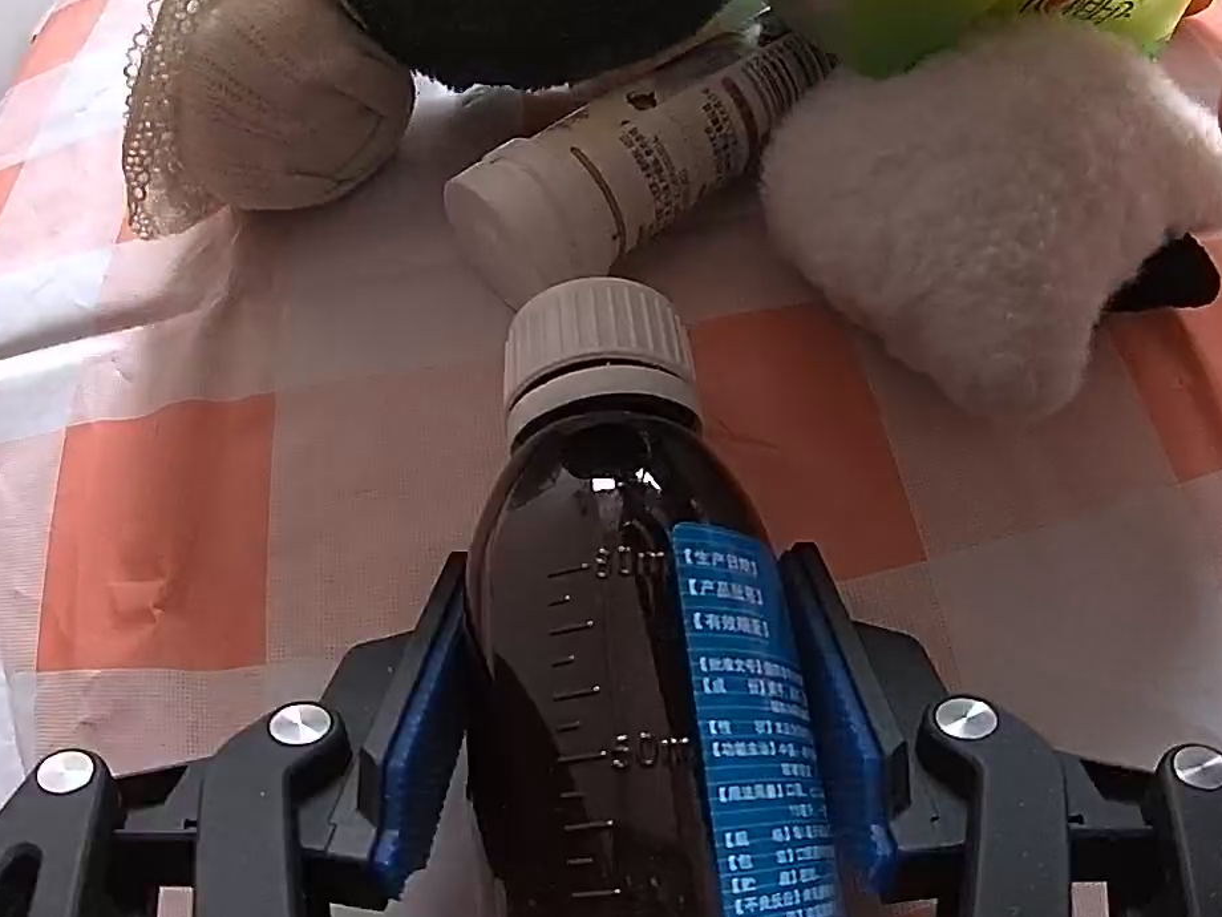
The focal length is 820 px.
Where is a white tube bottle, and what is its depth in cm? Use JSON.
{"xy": [619, 177], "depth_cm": 14.2}
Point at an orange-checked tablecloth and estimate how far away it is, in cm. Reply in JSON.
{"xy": [168, 496], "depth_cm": 14.0}
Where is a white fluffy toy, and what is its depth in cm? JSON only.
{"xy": [992, 214], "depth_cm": 11.6}
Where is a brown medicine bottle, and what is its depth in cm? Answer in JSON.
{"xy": [632, 786], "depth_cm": 7.7}
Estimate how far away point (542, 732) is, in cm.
8.3
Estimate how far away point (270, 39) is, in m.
0.138
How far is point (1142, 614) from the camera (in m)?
0.118
